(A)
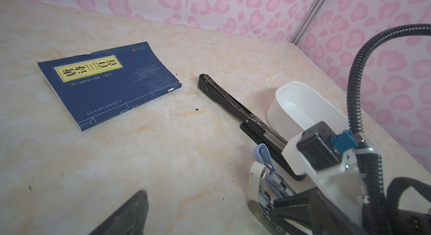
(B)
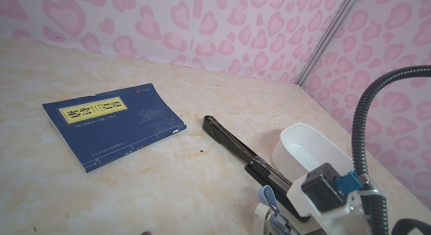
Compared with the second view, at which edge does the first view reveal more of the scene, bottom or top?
Bottom

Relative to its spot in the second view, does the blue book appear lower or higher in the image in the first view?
Higher

